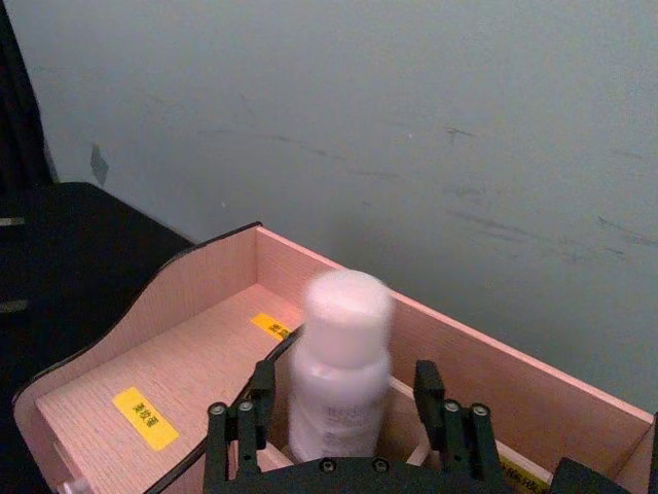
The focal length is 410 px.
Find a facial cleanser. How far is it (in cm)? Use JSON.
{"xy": [339, 381], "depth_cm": 16.2}
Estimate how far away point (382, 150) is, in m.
0.33
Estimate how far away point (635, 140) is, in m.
0.23
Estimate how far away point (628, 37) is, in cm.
21.3
